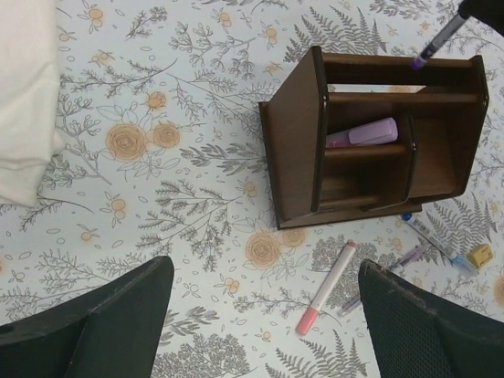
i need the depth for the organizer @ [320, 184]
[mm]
Roughly 314 mm.
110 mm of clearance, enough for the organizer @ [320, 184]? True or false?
False.
